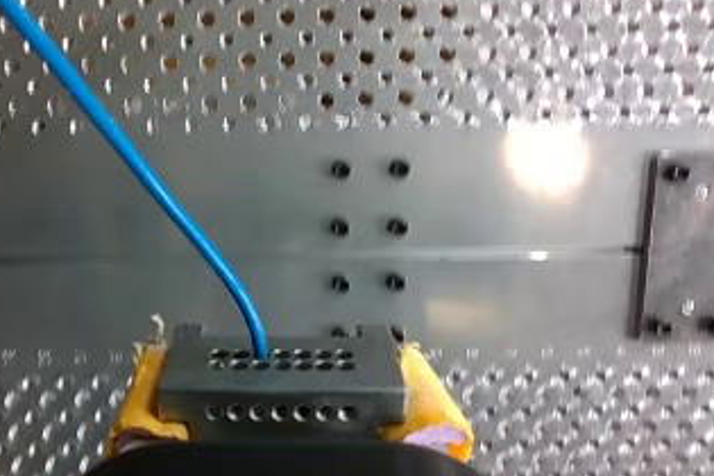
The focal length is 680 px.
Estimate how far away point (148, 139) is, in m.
0.357
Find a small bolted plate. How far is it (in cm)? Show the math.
Location: (697, 211)
Edges: (683, 338), (702, 153)
Size in the image = sqrt((702 - 683)^2 + (338 - 153)^2) = 186 px
Real size ≈ 9.7 cm
Depth = focal length * real size / size in the image = 680 * 9.7 / 186 = 35.5 cm
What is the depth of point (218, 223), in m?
0.366
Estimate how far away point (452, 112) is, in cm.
35.0
